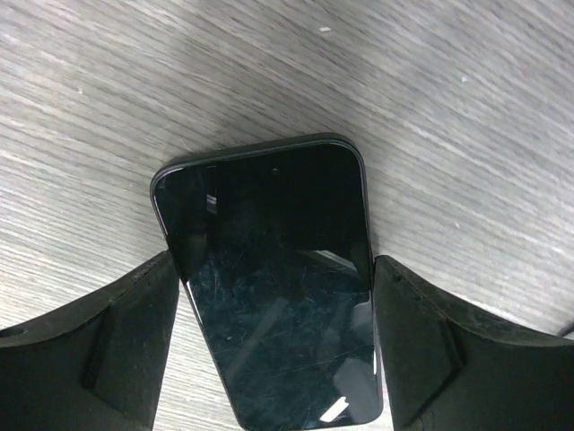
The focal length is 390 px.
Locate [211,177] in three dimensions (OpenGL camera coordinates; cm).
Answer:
(-2.5, 1.2, -12.6)

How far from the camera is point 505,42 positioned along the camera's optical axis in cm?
12.2

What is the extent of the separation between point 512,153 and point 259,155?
0.298ft

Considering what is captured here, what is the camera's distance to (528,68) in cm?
12.6

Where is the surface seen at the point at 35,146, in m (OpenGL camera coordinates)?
(-0.084, 0.023, -0.126)

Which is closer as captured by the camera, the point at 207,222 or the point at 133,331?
the point at 133,331

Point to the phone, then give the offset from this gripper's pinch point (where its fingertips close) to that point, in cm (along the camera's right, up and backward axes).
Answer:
(276, 288), offset (0.1, -0.9, 0.3)

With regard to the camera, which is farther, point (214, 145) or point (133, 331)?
point (214, 145)

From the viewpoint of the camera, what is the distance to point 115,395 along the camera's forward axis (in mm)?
89

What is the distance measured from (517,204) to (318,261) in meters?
0.080

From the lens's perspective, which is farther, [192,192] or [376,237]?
[376,237]

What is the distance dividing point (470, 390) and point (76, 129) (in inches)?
5.14

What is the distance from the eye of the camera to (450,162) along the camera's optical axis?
139 mm

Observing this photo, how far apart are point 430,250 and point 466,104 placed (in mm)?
57

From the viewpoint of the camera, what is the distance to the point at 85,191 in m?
0.135

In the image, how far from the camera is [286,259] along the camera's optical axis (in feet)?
0.463

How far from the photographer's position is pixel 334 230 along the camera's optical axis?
13.7 cm

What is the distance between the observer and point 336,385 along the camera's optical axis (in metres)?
0.172
